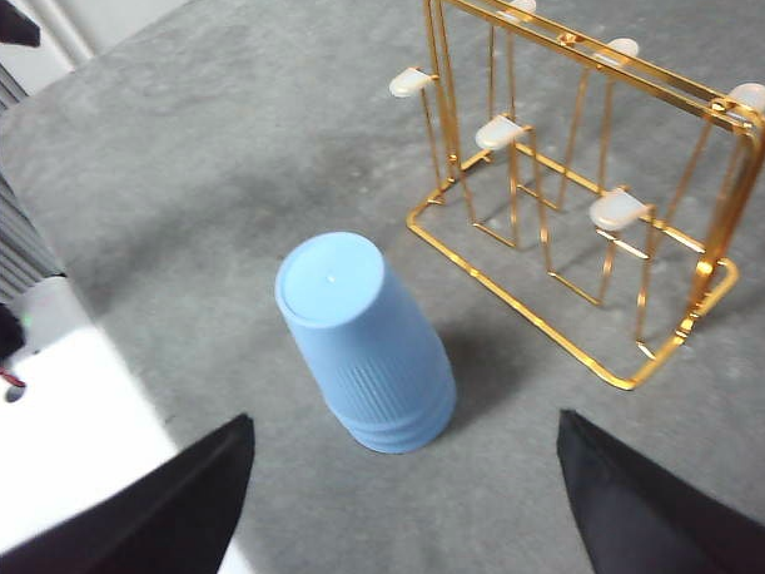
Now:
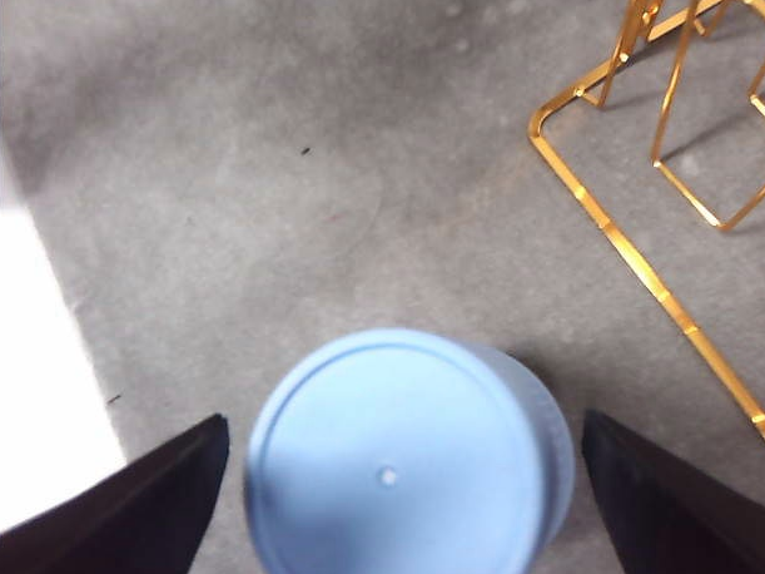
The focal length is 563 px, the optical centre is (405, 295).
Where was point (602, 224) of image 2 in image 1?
[455, 260]
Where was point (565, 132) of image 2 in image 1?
[427, 220]
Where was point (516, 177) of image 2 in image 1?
[404, 246]
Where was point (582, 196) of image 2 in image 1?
[442, 248]
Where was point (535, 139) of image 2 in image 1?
[411, 226]
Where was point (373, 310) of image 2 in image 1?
hidden
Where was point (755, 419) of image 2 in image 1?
[552, 336]
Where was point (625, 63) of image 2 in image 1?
[453, 182]
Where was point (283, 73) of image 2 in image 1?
[261, 221]
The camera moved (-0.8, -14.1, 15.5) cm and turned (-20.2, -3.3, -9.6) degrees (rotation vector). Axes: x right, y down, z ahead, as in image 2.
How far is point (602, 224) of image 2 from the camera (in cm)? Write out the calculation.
Match in image 1: (455, 260)
Lens distortion: small
Without the rotation = (455, 260) rotated by (20.2, 3.3, 9.6) degrees = (517, 60)
Parallax in y = 60 - 224 = -164 px
Pixels from centre = 60 - 295 = -235 px
Depth = (focal length * move down - pixels from centre * move ahead) / parallax = (563 * (-14.1) - (-235) * 15.5) / (-164) = (-7938.3 - (-3642.5)) / (-164) = -4295.8 / (-164) = 26.2 cm
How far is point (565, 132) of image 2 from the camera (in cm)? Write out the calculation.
Match in image 1: (427, 220)
Lens distortion: small
Without the rotation = (427, 220) rotated by (20.2, 3.3, 9.6) degrees = (496, 7)
Parallax in y = 7 - 132 = -125 px
Pixels from centre = 7 - 295 = -288 px
Depth = (focal length * move down - pixels from centre * move ahead) / parallax = (563 * (-14.1) - (-288) * 15.5) / (-125) = (-7938.3 - (-4464)) / (-125) = -3474.3 / (-125) = 27.8 cm
